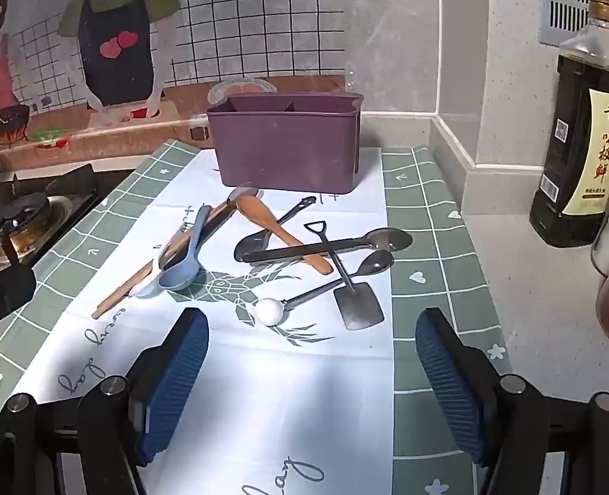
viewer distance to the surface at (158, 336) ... 269 mm
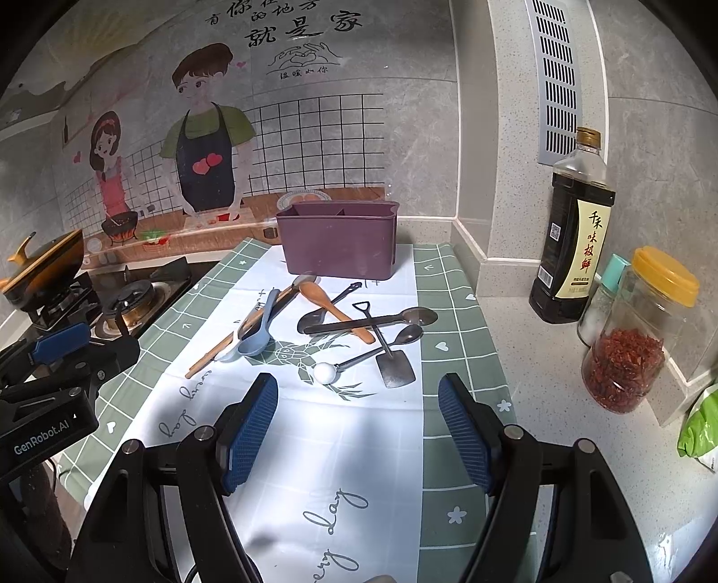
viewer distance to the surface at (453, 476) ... 173 mm
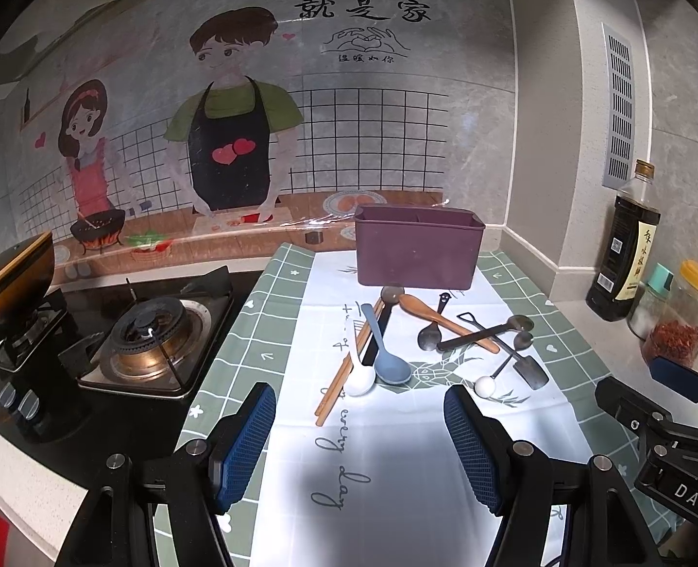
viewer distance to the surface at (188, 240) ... 547 mm
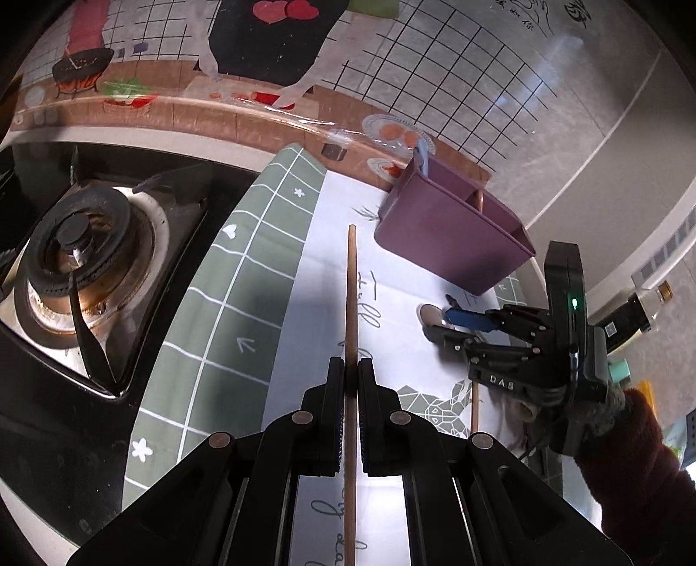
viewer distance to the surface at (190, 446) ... 121 mm
